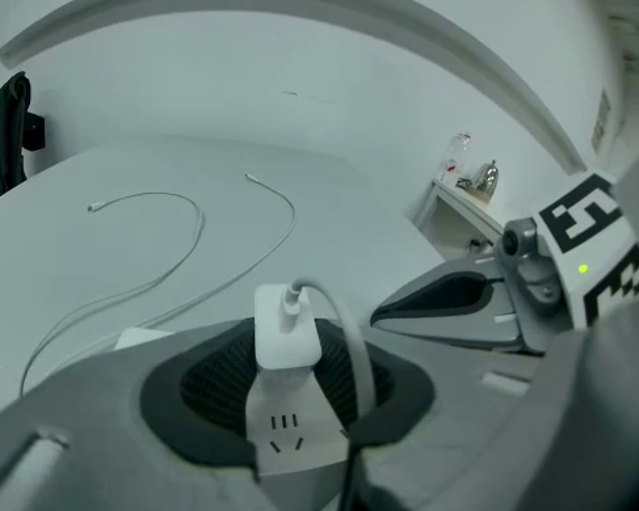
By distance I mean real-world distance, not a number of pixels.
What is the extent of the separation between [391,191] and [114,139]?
1.409 metres

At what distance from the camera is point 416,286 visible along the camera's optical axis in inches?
6.52

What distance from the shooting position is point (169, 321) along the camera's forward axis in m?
0.146

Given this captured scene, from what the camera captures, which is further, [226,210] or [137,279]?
[226,210]

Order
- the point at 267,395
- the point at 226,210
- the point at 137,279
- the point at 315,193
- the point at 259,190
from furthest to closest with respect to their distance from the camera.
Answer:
the point at 315,193
the point at 259,190
the point at 226,210
the point at 137,279
the point at 267,395

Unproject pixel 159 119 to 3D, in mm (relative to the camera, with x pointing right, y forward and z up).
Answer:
(-787, 645, 670)

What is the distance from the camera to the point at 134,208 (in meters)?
0.235

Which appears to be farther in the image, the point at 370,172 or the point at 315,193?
the point at 370,172

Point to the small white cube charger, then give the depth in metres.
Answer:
(289, 326), 0.098 metres

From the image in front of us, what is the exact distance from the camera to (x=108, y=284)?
0.139 m

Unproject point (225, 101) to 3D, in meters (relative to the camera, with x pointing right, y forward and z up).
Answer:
(-0.411, 0.667, 0.700)

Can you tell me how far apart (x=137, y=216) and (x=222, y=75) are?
835 mm

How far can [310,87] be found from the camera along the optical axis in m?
0.687

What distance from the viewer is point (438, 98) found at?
755mm

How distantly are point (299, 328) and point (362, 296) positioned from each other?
154 millimetres

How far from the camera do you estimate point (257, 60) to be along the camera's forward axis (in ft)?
1.894

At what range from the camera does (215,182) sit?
372 mm

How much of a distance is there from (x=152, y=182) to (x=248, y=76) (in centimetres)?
70.7
